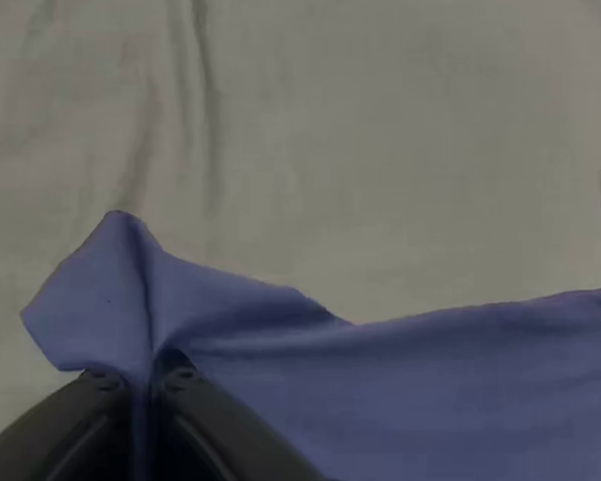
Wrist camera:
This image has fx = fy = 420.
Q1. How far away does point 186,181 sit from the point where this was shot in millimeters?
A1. Around 199 millimetres

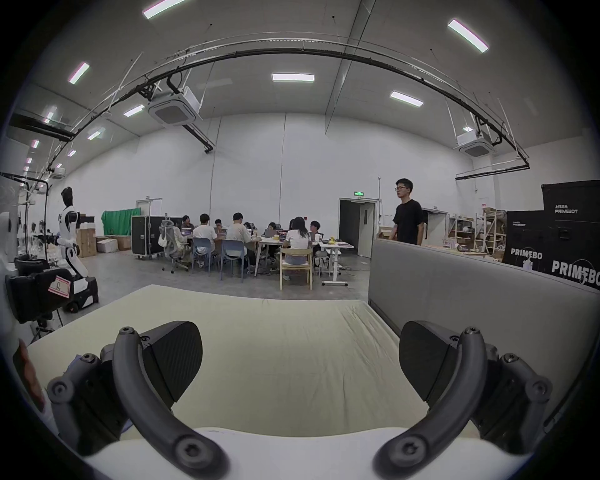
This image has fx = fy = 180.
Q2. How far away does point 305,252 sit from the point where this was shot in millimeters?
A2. Around 2848 millimetres

